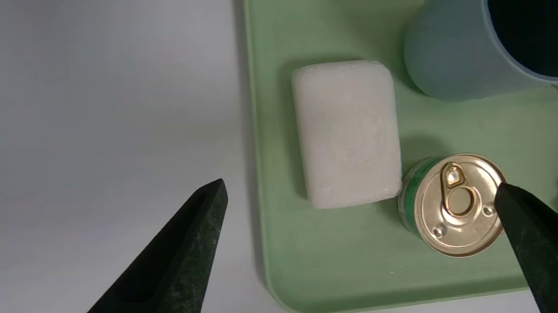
Prompt: Hey, how wide's the white soap bar?
Response: about 6.0cm

Prompt: What's the span of the white soap bar along its longest direction?
Response: about 8.5cm

